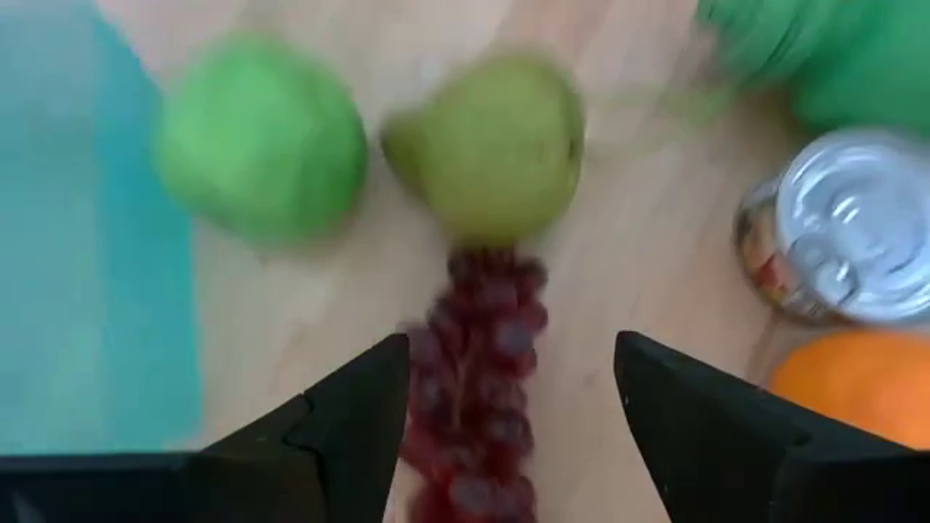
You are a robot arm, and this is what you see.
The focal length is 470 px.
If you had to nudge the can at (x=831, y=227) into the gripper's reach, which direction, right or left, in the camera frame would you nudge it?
Left

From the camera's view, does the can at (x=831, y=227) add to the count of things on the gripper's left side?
No

